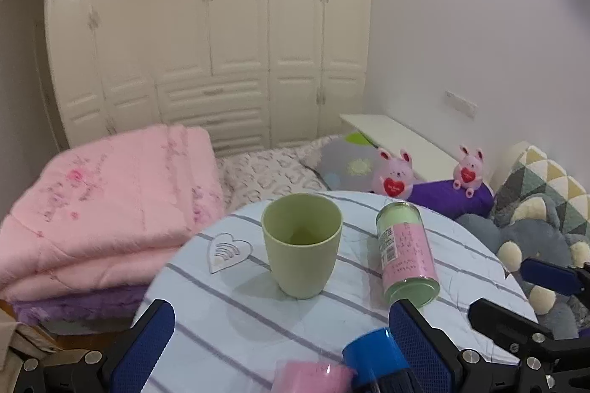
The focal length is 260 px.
How wide do my fingers need to spread to hold the green cup (mm)? Use a full sentence.
Answer:
Measured across, the green cup comes to 68 millimetres.
How much length does the green cup have (mm)? Use a full sentence.
Answer:
The object referred to as the green cup is roughly 113 millimetres long.
how far between the green cup @ x=301, y=224 and the pink quilt @ x=113, y=207
In mm, please. Use a full sentence.
Answer:
The Euclidean distance from the green cup @ x=301, y=224 to the pink quilt @ x=113, y=207 measures 677 millimetres.
